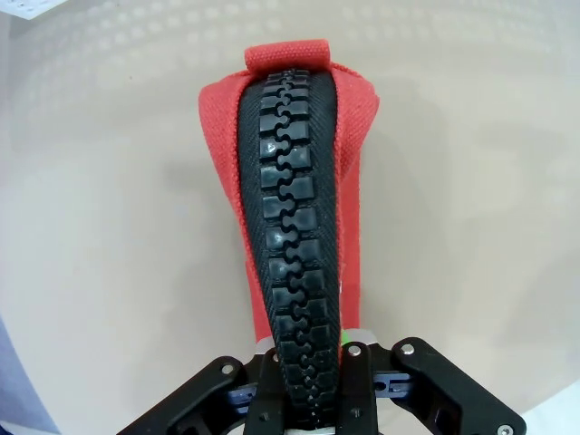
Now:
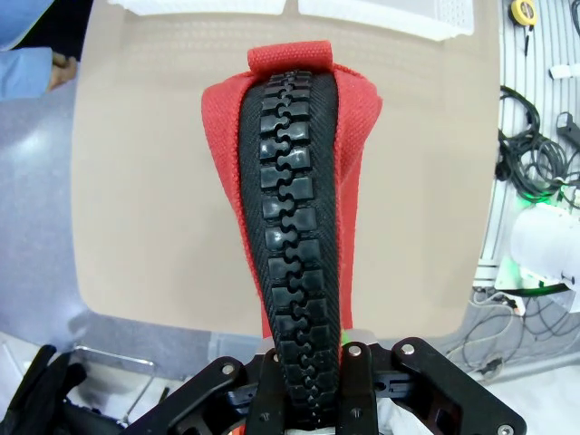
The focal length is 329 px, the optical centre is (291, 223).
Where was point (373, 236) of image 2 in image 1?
[520, 295]
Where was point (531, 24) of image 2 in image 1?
out of view
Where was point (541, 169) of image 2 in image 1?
out of view
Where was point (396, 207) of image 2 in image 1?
[543, 240]
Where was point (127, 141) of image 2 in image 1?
[58, 253]
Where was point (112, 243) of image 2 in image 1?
[102, 413]
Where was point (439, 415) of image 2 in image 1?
on the gripper
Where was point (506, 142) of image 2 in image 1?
out of view
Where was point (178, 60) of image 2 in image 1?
[104, 71]
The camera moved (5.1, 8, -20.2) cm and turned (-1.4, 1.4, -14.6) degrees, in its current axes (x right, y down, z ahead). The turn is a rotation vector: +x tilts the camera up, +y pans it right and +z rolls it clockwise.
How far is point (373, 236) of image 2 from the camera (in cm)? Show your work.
Match in image 1: (520, 295)
Lens distortion: too large to triangulate
Depth ~ 42.4 cm
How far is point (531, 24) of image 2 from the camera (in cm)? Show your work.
Match in image 1: out of view, so can't triangulate
Depth ~ 45.0 cm
